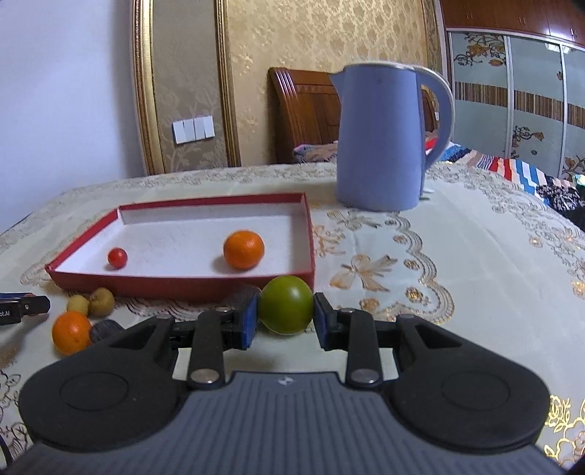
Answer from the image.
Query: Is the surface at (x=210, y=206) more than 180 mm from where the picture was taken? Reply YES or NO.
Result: YES
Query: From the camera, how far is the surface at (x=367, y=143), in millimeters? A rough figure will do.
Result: Approx. 385 mm
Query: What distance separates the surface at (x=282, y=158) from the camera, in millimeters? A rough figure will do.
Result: Approx. 1344 mm
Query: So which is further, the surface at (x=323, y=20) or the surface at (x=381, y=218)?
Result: The surface at (x=323, y=20)
